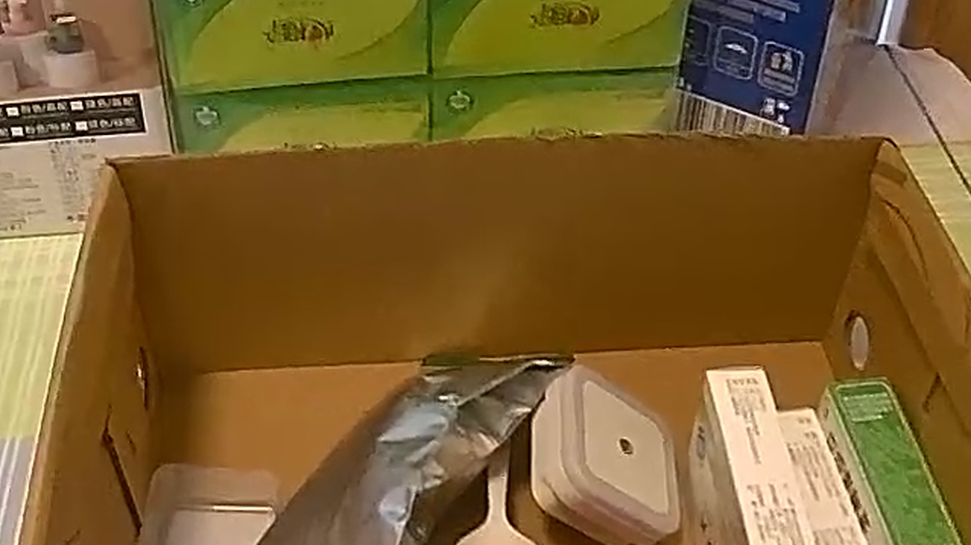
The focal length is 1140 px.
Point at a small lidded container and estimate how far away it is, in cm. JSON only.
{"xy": [604, 456], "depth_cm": 44.3}
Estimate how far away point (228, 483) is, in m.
0.474
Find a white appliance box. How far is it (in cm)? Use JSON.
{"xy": [31, 84], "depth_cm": 52.9}
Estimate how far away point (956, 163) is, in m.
0.657
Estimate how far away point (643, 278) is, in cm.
50.8
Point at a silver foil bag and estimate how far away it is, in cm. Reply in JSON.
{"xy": [380, 486], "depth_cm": 39.0}
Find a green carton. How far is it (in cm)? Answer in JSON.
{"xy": [889, 471], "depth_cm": 42.4}
